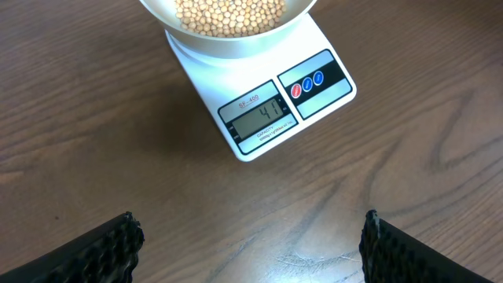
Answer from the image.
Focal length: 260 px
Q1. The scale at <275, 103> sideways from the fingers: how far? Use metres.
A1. 0.023 m right

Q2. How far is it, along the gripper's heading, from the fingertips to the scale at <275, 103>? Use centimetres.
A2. 19.1 cm

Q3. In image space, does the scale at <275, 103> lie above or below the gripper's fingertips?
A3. above

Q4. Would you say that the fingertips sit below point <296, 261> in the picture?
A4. no

